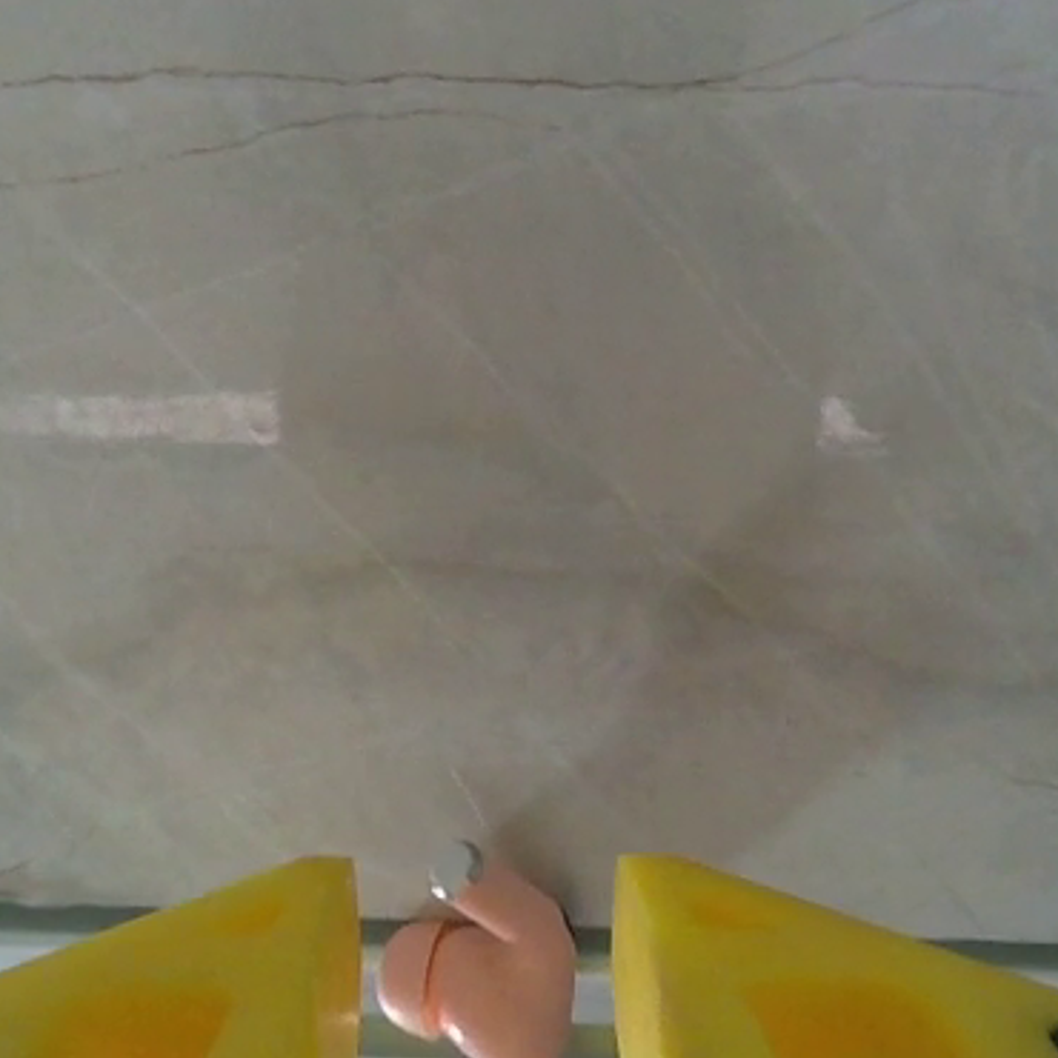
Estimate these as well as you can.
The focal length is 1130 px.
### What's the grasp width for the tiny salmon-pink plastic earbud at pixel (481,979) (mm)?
20 mm

